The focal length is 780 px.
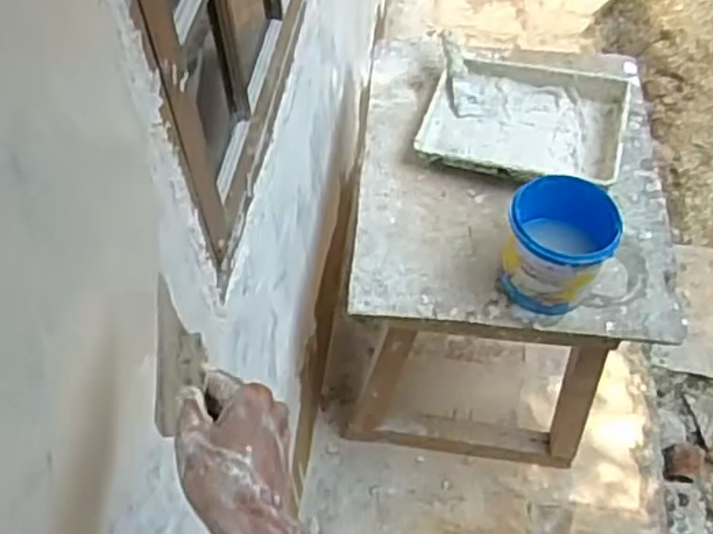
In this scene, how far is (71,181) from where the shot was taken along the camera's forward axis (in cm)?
52.5

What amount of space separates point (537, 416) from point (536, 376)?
9.1 cm

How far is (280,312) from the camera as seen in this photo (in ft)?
3.984

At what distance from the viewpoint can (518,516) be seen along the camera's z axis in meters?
1.555

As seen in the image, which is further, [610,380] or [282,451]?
[610,380]

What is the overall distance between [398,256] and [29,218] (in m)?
0.835

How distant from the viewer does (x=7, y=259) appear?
18.14 inches

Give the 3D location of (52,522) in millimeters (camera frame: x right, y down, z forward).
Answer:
(-210, 177, 558)

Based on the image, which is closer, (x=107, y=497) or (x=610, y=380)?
(x=107, y=497)

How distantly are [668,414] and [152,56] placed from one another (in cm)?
159.2

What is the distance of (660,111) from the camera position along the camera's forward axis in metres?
2.506

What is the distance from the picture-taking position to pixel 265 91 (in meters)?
1.062

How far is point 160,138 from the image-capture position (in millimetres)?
694

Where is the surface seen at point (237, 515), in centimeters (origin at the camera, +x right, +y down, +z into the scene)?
(-6.6, 14.1, 44.8)

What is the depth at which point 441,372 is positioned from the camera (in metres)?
1.754

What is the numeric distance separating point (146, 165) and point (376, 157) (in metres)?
0.795

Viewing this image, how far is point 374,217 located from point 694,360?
106.4 cm

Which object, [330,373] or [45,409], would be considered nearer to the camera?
[45,409]

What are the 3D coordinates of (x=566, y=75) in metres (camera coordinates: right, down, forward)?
(0.409, -0.372, 1.480)

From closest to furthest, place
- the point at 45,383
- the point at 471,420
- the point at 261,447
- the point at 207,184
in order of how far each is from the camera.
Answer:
the point at 261,447, the point at 45,383, the point at 207,184, the point at 471,420

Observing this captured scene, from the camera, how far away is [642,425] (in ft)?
5.545

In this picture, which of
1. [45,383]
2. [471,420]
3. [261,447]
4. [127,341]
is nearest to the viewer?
[261,447]

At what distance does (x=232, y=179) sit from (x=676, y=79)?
7.016 feet
